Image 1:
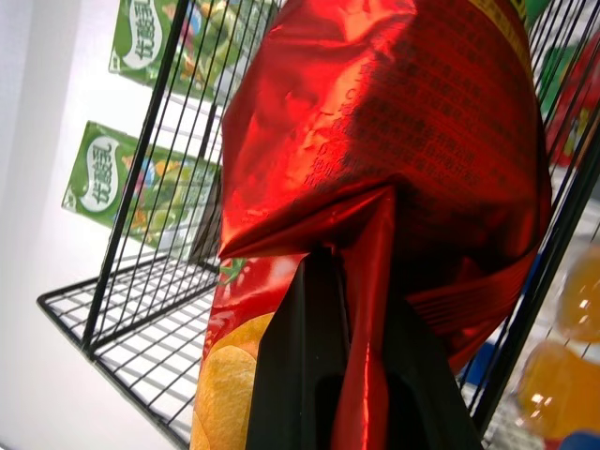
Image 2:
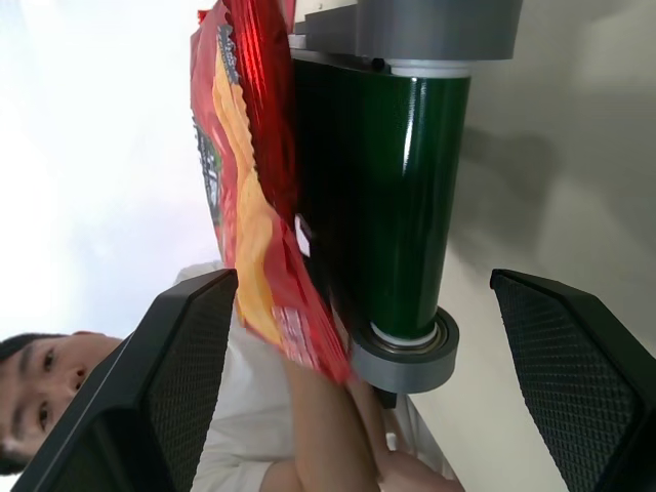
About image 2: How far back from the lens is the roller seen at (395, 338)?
10.9 centimetres, roughly.
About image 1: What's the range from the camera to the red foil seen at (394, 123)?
Looks like 7.3 centimetres.
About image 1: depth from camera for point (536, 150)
I'd say 8.9 centimetres.
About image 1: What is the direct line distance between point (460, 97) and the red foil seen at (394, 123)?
About 1.5 centimetres, straight-line.
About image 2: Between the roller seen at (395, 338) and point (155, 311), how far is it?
The distance is about 6.2 centimetres.
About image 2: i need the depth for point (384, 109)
8.5 centimetres, roughly.
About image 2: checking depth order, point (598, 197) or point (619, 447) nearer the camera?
It looks like point (619, 447) is nearer.
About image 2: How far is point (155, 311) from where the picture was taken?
About 7.3 centimetres.
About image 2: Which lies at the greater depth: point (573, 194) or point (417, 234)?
Point (573, 194) is further away.
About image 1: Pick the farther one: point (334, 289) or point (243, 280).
Point (243, 280) lies farther out.
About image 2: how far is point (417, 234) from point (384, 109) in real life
My estimate is 3.0 centimetres.
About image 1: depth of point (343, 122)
It's about 7.4 centimetres away.
